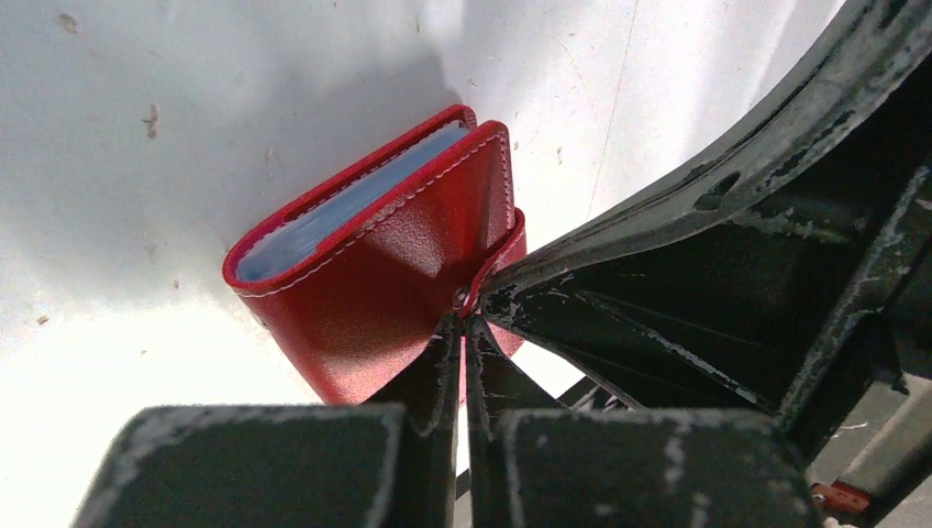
The estimated length of the wallet is 0.08 m.
The wallet has a depth from the camera of 0.11 m.
